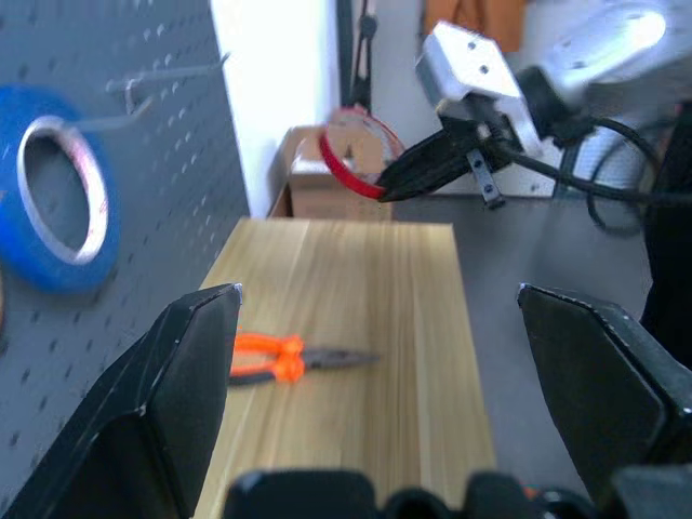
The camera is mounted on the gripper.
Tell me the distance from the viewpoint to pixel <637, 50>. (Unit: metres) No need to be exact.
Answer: Approx. 0.25 metres
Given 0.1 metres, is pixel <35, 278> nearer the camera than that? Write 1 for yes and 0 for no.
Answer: 0
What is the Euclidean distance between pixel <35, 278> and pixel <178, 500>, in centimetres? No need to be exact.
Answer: Approx. 20 centimetres
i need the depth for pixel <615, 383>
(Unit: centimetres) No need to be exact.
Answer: Approx. 7 centimetres
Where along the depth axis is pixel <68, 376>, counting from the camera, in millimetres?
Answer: Approx. 267 millimetres
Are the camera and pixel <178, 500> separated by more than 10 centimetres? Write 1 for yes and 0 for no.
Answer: 0
